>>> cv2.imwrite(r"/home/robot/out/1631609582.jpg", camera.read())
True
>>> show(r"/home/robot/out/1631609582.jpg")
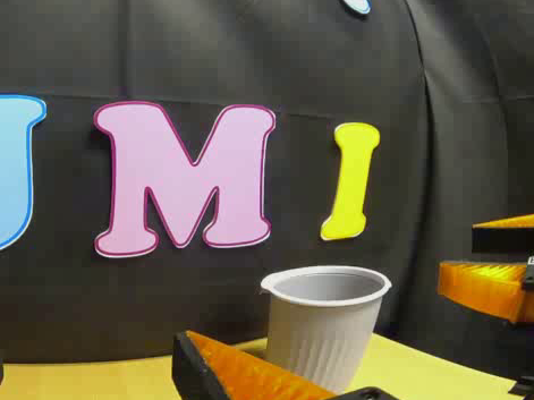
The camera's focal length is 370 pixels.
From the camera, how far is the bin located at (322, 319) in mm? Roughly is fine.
564 millimetres
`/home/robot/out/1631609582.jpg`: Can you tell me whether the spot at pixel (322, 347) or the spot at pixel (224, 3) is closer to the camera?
the spot at pixel (322, 347)
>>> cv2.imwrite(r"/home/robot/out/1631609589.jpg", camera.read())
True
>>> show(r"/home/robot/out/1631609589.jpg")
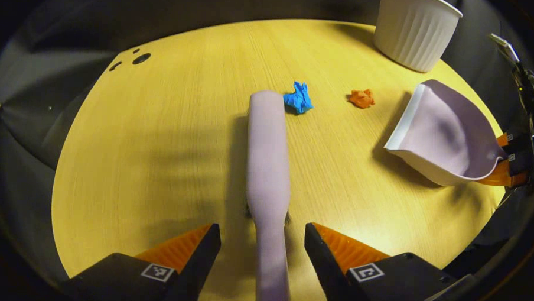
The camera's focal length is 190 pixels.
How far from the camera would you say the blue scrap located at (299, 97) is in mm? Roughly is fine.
230 millimetres
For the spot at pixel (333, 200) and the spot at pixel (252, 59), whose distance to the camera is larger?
the spot at pixel (252, 59)
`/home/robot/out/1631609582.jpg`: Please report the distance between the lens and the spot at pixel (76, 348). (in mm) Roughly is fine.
591 millimetres
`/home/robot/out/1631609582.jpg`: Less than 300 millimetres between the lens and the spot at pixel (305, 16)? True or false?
false
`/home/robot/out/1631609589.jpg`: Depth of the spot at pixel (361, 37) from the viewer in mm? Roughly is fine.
391 millimetres
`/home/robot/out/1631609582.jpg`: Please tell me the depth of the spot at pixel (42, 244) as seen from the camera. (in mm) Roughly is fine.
532 millimetres
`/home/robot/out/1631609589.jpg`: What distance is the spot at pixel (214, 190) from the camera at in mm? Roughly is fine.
183 millimetres
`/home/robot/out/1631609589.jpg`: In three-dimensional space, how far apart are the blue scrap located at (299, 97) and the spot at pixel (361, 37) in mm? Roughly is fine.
391 millimetres
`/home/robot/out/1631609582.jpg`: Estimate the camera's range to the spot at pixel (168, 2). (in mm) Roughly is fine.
628 millimetres
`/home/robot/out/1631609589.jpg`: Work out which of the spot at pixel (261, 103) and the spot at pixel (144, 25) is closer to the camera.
the spot at pixel (261, 103)
